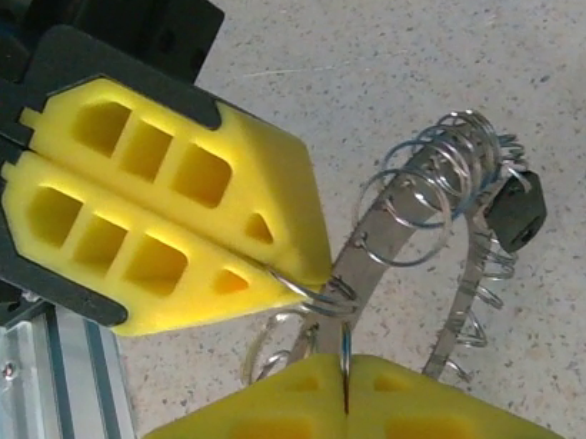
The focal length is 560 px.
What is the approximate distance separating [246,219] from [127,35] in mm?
74

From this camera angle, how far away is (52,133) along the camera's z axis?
0.115m

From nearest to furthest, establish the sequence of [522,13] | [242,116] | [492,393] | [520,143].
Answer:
[242,116], [492,393], [520,143], [522,13]

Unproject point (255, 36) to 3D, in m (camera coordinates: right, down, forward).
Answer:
(-0.028, -0.136, 0.410)

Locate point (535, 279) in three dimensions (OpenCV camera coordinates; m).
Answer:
(0.116, 0.029, 0.262)

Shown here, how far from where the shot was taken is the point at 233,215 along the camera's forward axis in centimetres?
11.0

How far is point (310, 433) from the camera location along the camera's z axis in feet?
0.232

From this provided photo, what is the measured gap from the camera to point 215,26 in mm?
167

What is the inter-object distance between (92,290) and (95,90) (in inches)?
1.57

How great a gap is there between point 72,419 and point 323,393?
0.315 m

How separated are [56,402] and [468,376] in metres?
0.247

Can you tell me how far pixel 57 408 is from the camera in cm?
35.6

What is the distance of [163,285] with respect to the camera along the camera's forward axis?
11.8 cm

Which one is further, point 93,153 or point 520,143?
point 520,143

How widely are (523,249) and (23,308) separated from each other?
1.039ft

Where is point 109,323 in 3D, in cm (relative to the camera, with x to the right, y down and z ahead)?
(-3.7, 2.1, 11.8)

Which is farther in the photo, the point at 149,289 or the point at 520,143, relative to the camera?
the point at 520,143

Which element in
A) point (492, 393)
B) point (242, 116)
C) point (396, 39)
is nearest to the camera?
point (242, 116)

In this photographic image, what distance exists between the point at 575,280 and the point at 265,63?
25.0cm

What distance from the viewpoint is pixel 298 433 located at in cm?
7.3

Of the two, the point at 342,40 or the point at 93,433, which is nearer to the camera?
the point at 93,433

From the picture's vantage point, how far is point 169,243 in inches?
4.46

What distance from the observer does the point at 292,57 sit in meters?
0.386
